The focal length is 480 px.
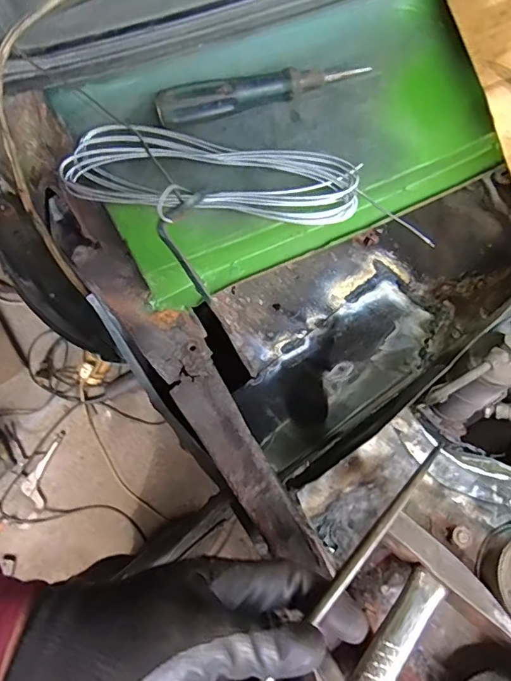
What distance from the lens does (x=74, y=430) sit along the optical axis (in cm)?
135.3

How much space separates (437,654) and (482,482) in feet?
0.405

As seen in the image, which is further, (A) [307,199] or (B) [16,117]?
(B) [16,117]

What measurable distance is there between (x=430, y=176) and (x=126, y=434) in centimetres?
117.7

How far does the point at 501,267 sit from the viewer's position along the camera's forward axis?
17.44 inches

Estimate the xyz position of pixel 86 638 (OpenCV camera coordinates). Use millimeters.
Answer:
(-72, 127, 204)

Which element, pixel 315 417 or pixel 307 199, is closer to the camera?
pixel 307 199

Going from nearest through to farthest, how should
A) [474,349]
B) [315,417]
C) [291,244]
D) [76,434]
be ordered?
[291,244] < [315,417] < [474,349] < [76,434]

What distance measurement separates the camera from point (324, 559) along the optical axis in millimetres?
313

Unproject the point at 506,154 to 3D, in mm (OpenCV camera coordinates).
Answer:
(166, -123, 316)

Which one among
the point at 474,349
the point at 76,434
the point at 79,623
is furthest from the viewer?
the point at 76,434

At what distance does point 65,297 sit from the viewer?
69.3 centimetres

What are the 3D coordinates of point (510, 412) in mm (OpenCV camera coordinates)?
(352, 100, 661)

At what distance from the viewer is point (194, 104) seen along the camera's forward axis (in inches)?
13.52

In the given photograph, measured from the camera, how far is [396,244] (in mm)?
490

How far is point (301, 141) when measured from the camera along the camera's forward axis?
358 millimetres

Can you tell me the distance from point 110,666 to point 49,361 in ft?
4.266

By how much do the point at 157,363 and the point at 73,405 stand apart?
111.4 cm

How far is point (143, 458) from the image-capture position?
4.379ft

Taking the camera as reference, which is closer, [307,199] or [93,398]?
[307,199]

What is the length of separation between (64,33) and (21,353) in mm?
1280

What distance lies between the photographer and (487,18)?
0.327 m

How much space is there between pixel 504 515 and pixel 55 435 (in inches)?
49.02
